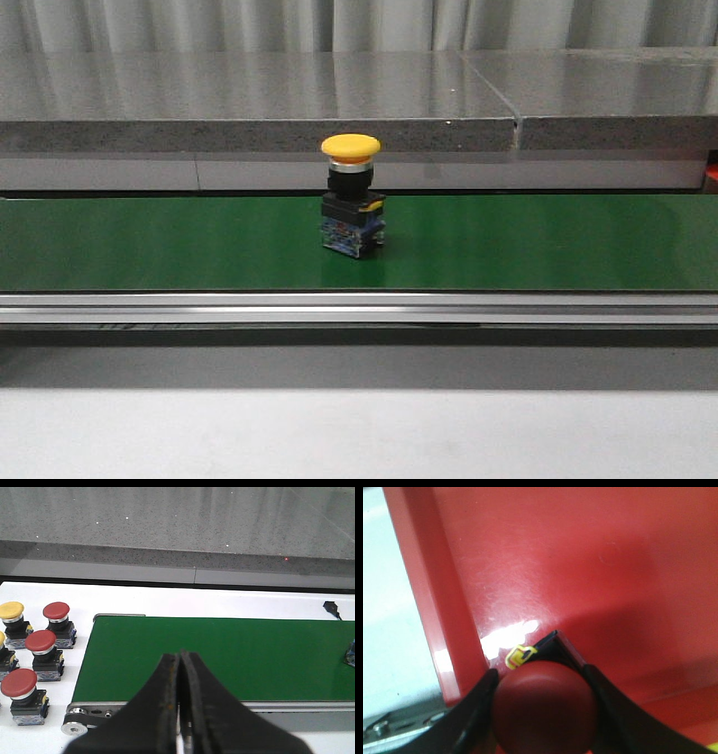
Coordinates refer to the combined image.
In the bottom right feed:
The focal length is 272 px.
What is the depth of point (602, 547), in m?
0.202
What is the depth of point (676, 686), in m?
0.195
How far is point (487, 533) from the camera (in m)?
0.207
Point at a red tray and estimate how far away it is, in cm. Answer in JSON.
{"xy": [584, 570], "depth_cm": 20.2}
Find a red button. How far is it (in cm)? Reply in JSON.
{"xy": [543, 706], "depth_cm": 8.6}
